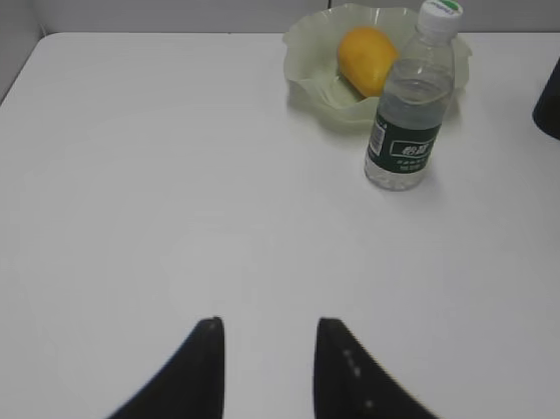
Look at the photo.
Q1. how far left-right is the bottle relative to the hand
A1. 12.5 centimetres right

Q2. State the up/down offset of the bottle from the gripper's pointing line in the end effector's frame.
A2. 3.6 centimetres up

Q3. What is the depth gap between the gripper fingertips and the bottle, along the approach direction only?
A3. 31.3 centimetres

